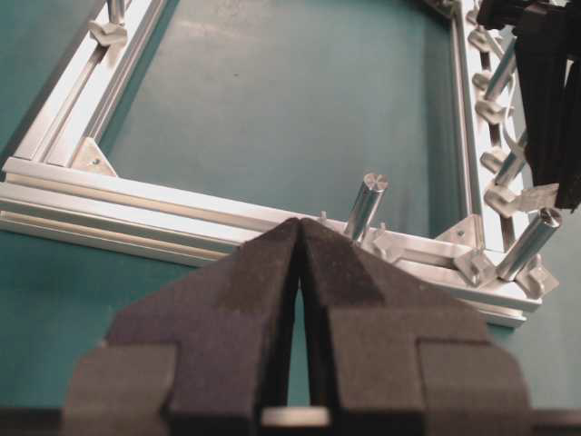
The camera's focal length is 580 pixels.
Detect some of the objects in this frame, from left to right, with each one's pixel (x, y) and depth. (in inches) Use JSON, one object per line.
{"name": "aluminum profile frame", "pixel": [58, 184], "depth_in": 12.4}
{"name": "triangular metal bracket", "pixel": [89, 158], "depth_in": 13.2}
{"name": "metal clip", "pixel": [113, 32], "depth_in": 15.4}
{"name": "silver metal rod", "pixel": [373, 186], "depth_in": 10.8}
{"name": "metal clip", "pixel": [380, 242], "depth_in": 12.4}
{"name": "triangular metal bracket", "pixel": [468, 232], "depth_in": 13.4}
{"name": "metal clip", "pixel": [471, 15], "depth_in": 18.5}
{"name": "metal clip", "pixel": [475, 266], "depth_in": 12.3}
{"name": "metal clip", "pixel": [476, 37], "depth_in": 17.8}
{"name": "metal clip", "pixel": [481, 80], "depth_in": 16.6}
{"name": "metal clip", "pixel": [493, 160], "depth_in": 14.6}
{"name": "metal clip", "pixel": [493, 113], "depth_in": 15.8}
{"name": "silver metal rod", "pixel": [507, 66], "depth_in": 15.3}
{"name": "silver metal rod", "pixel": [513, 164], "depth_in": 13.7}
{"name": "metal clip", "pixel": [536, 281], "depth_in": 12.3}
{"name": "silver metal rod", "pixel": [547, 221], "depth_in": 10.9}

